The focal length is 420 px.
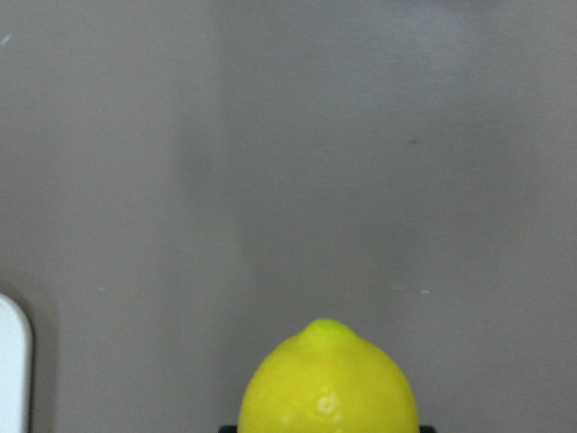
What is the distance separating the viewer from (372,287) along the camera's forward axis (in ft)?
0.89

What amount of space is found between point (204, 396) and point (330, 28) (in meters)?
0.27

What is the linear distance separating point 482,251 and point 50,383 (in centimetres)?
32.3

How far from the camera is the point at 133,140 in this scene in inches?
11.64

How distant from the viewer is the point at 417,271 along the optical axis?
266mm

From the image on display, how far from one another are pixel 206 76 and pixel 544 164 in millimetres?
224

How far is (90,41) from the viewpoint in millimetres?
300

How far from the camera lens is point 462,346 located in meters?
0.26

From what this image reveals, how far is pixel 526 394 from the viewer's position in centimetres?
25.8

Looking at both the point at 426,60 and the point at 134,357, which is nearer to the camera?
the point at 426,60

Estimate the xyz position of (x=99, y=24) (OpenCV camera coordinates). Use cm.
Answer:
(-13.6, -13.6, 29.8)

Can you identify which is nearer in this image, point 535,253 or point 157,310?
point 535,253

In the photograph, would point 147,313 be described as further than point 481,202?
Yes

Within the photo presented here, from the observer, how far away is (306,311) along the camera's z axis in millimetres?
279

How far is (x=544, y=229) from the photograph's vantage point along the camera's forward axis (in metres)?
0.25

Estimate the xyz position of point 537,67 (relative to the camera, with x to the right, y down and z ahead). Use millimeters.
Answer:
(150, -90, 252)

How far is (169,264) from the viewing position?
0.964 feet

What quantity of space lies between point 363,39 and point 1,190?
288 millimetres

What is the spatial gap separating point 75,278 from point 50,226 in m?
0.04

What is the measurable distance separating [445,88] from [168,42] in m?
0.19

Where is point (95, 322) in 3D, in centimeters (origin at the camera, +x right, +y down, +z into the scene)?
(-14.3, 7.9, 30.5)
